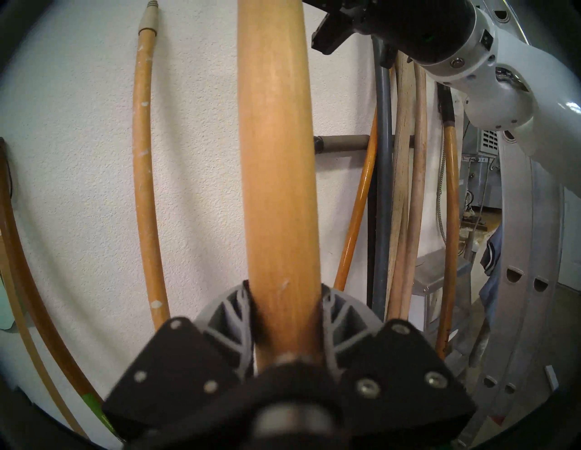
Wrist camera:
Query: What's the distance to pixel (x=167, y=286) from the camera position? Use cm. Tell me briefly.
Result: Roughly 38.5 cm from the viewpoint.
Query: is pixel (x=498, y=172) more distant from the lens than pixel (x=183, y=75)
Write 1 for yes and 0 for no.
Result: 1
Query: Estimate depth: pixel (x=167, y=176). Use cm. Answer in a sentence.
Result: I'd estimate 34.6 cm.
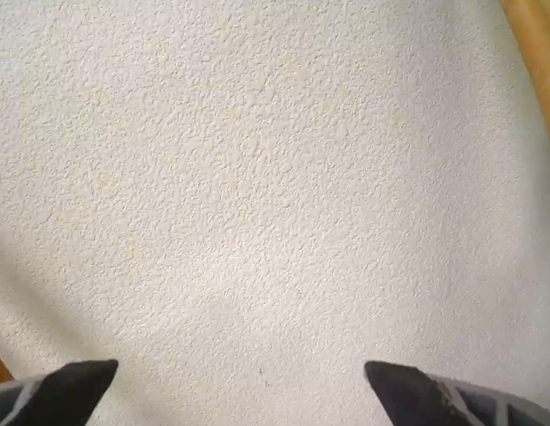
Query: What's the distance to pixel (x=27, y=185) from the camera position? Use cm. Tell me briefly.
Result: Roughly 29.7 cm from the viewpoint.
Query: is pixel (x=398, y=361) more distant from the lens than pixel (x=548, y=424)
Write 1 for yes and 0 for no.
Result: 1
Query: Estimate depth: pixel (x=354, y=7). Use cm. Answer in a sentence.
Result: I'd estimate 33.7 cm.
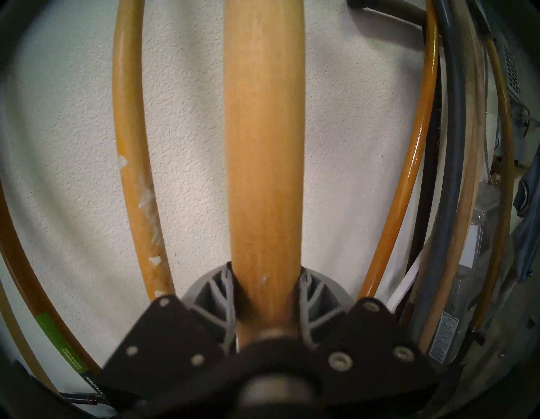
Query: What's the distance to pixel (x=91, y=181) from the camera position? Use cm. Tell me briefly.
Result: Roughly 22.8 cm from the viewpoint.
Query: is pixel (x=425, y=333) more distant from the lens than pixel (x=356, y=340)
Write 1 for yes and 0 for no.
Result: 1
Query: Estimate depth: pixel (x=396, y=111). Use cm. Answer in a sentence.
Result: I'd estimate 35.5 cm.
